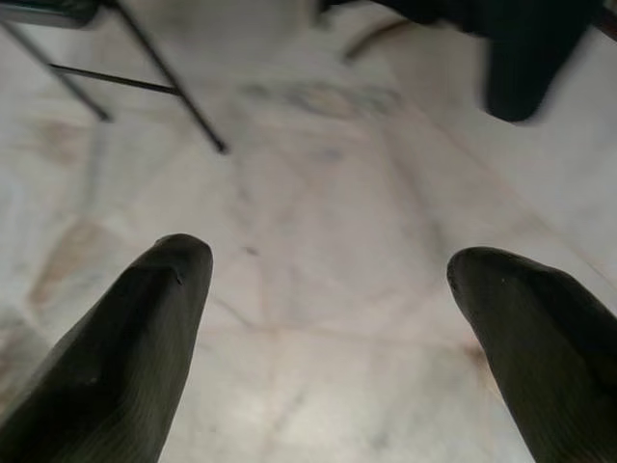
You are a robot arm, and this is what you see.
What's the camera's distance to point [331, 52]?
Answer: About 85cm
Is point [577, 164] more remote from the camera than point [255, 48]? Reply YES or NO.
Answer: NO
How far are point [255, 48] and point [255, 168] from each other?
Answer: About 30cm
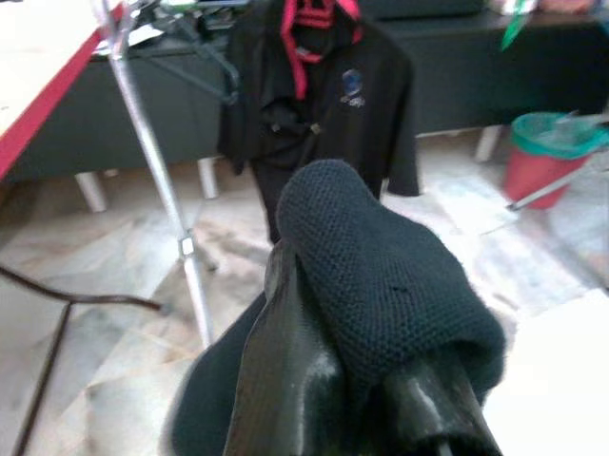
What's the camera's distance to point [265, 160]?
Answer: About 80cm
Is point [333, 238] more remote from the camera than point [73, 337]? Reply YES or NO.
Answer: NO
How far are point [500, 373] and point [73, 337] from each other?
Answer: About 111cm
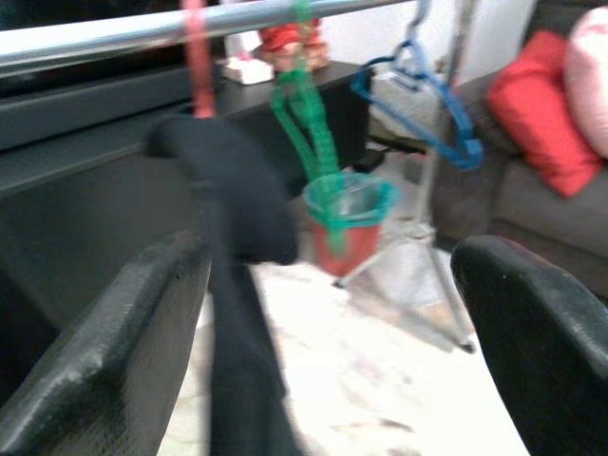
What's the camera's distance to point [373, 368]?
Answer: About 98cm
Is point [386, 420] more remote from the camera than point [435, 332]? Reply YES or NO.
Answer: NO
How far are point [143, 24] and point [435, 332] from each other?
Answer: About 104cm
